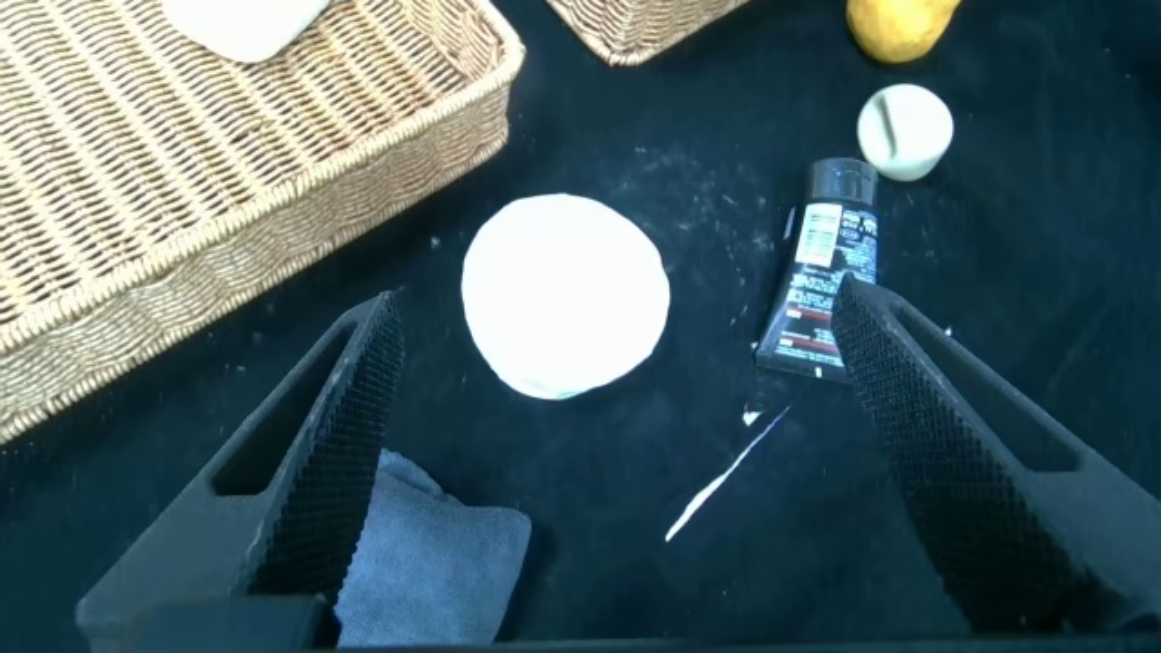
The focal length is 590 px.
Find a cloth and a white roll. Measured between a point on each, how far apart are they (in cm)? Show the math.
Cloth: at (438, 563), depth ≈ 23.0 cm
White roll: at (566, 283), depth ≈ 29.1 cm
Difference in the image plane ≈ 12.5 cm
Depth difference = 29.1 - 23.0 = 6.1 cm
Distance = √(difference in the image plane² + depth difference²) = √(12.5² + 6.1²) = 13.9 cm
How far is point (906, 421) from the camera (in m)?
0.095
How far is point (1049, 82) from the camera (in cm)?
47.6
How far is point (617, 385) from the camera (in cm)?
31.8
